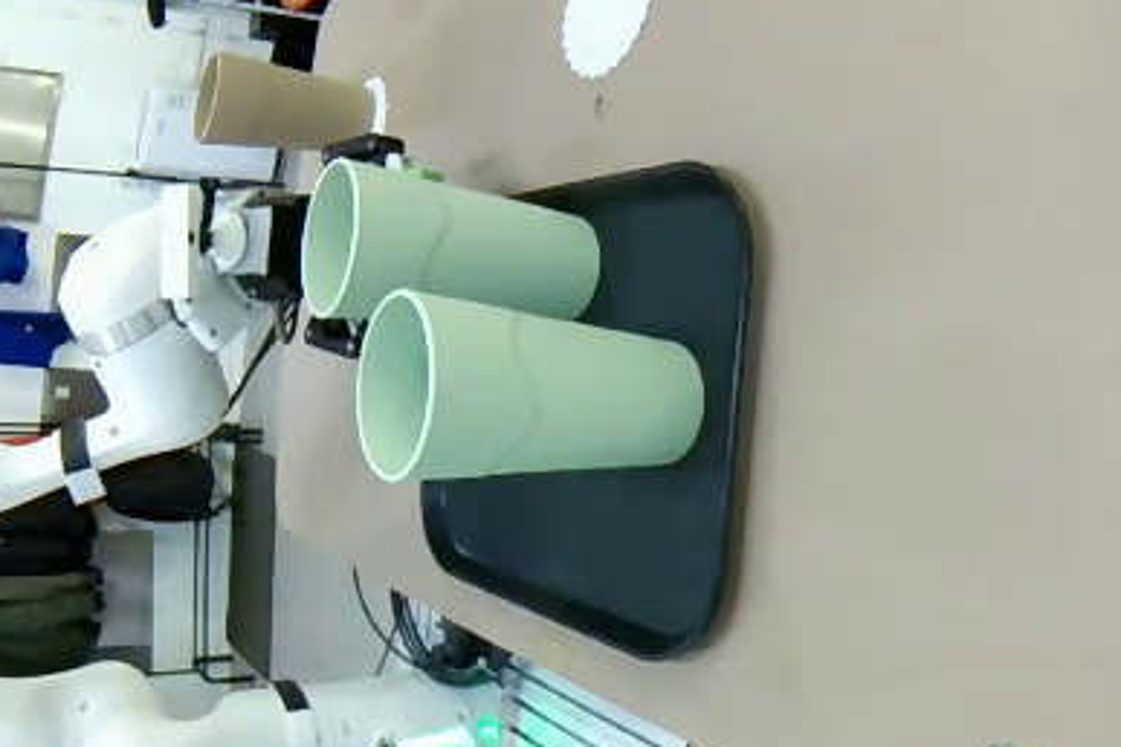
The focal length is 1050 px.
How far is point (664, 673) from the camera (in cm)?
56.3
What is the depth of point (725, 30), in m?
0.523
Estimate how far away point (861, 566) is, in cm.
45.5
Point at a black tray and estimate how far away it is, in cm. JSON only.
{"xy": [615, 554], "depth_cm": 59.8}
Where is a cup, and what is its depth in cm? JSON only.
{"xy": [473, 389], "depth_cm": 44.2}
